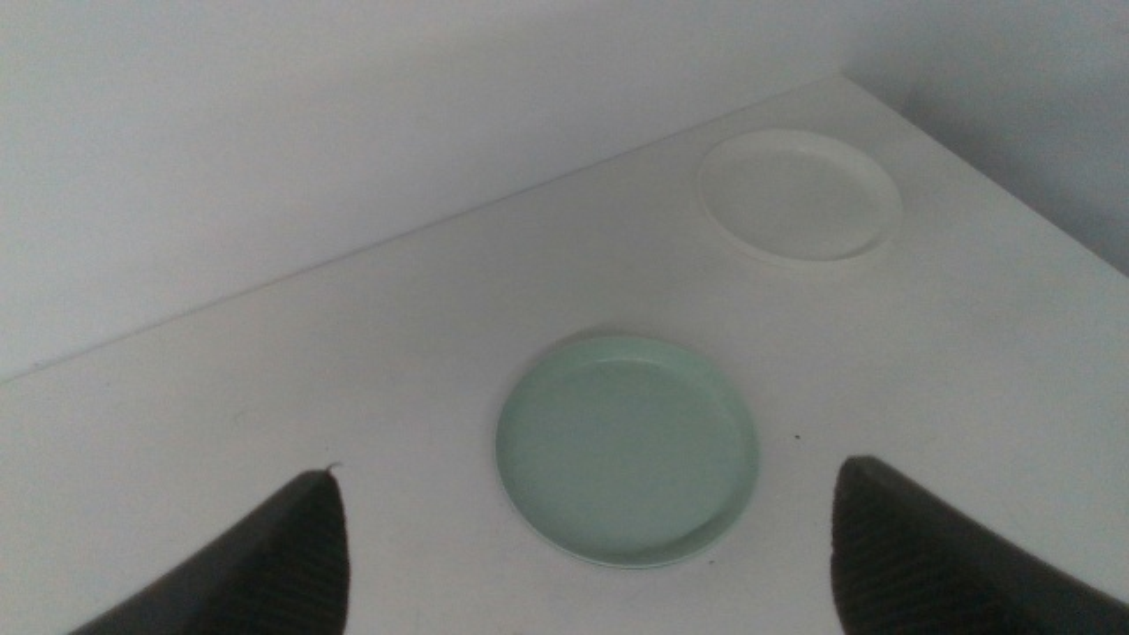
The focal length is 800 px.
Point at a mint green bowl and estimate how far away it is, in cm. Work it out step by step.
Location: (625, 443)
Edges: (496, 452), (755, 452)
Size in the image = 755 - 496 = 259 px
Physical size: about 18.6 cm
Distance = focal length * physical size / size in the image = 800 * 18.6 / 259 = 57.5 cm
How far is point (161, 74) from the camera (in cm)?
52.3
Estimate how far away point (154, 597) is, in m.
0.083
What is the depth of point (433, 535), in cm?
54.2
